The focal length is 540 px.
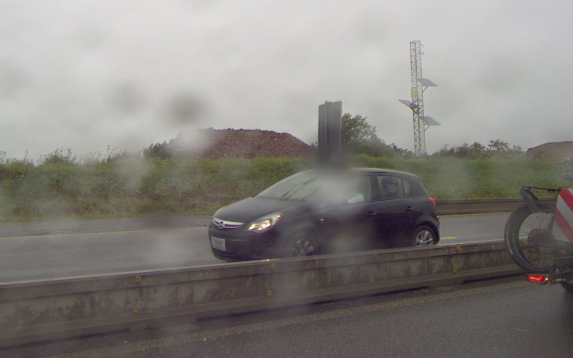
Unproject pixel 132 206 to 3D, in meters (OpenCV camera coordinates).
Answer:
(-5.71, 0.97, 19.62)

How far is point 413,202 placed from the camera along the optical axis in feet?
18.7

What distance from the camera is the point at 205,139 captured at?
36.6 metres

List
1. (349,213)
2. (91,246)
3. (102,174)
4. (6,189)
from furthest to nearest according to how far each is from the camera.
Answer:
(102,174) → (6,189) → (91,246) → (349,213)

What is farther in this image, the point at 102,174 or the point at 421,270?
the point at 102,174

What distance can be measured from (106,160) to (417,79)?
106 feet

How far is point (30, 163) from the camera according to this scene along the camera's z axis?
2070 cm

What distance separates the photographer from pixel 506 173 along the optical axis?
18.0ft

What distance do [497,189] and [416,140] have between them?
1732 inches

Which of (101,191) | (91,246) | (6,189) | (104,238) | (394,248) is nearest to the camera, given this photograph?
(394,248)

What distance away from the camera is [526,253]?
539cm

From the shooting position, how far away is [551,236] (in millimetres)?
5320

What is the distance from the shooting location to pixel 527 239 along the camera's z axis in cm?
541

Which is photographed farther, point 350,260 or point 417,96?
point 417,96

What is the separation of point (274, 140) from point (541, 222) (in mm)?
34399

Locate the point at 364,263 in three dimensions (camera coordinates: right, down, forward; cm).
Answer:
(89, 94, 658)

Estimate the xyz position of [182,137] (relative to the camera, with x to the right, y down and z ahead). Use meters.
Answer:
(-7.10, -2.75, 36.47)

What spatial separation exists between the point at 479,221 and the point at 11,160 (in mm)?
19046

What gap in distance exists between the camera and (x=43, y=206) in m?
17.7

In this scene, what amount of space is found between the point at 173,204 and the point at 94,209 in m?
3.87

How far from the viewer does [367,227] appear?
832 cm

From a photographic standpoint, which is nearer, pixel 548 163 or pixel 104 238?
pixel 548 163

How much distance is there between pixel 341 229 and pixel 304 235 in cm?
54
